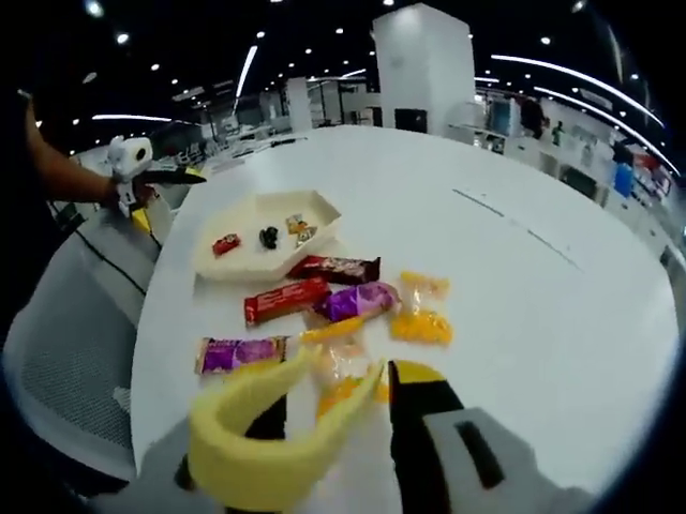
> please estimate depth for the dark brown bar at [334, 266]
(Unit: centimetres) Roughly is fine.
Approx. 23 centimetres
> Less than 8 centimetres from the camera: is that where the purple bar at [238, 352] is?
No
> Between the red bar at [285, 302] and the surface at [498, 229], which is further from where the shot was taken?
The surface at [498, 229]
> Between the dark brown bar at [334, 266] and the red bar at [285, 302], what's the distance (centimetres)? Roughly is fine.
Approx. 6 centimetres
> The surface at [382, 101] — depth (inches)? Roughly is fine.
Approx. 107 inches
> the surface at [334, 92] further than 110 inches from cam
Yes
